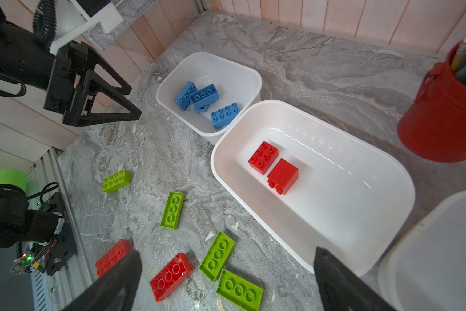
**To drag the green brick at x=214, y=260 across to the lime green lego at x=175, y=199, does it go up or down in the image?**
up

**Based on the image, should the gripper go left or right to approach the lime green lego at x=175, y=199?**
left

**Going sideways, which direction moves the gripper toward the green brick at x=214, y=260: right or left?**
left

